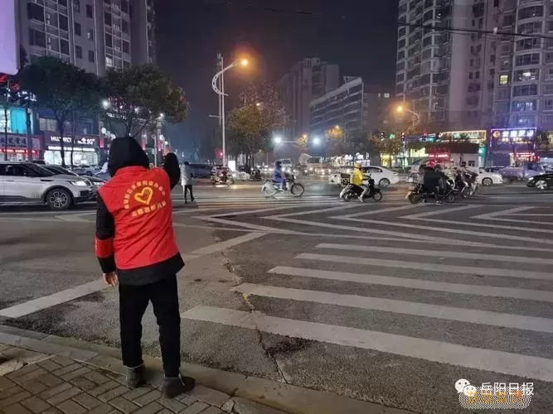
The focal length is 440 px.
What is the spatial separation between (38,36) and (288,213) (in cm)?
5066

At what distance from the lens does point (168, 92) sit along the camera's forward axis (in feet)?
125

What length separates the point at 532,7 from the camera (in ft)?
227

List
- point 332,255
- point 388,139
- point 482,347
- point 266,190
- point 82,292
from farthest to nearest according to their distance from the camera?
1. point 388,139
2. point 266,190
3. point 332,255
4. point 82,292
5. point 482,347

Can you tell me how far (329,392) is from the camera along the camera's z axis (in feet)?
11.1

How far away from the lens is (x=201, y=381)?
11.5 ft

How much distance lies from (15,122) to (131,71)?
674 inches

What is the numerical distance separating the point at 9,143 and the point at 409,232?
45241 millimetres

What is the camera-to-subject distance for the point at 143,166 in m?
3.37

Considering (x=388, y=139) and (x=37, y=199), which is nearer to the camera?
(x=37, y=199)

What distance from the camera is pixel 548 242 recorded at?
30.8ft

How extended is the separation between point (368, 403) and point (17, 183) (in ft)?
49.5

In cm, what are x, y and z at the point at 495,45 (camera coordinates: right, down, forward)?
(3836, -2826, 7781)

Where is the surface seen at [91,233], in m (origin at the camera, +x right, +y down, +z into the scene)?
(-4.41, 0.62, 10.58)

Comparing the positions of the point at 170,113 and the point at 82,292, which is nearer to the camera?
the point at 82,292

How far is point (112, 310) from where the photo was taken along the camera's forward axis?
534 centimetres

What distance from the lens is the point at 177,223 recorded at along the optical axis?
11891mm

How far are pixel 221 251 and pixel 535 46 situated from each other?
3077 inches

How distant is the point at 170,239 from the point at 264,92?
39.0 m

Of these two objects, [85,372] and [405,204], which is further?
[405,204]

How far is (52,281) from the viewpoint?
258 inches

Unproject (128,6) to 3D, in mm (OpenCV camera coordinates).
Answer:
(-25028, -33907, 74875)

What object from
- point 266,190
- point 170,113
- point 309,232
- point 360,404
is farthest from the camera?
point 170,113
